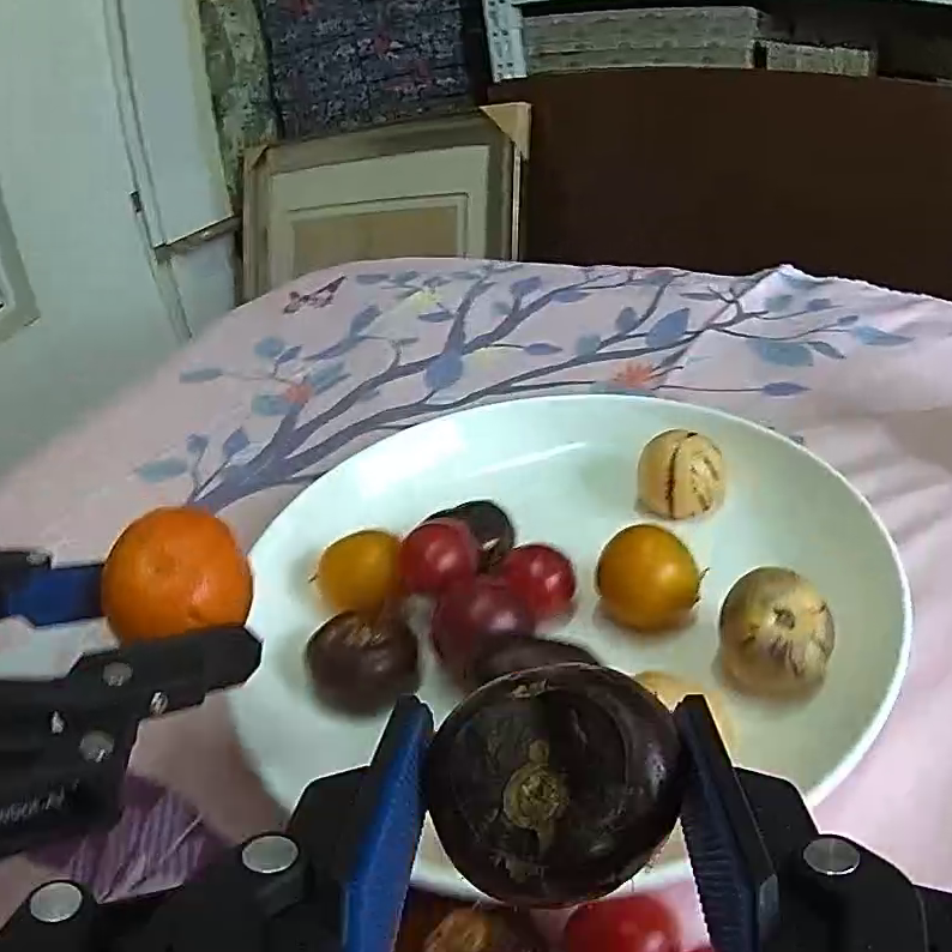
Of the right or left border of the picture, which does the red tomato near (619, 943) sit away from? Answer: left
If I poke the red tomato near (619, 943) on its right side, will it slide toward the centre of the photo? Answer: yes
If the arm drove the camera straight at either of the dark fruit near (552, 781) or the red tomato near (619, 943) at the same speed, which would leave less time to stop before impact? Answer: the dark fruit
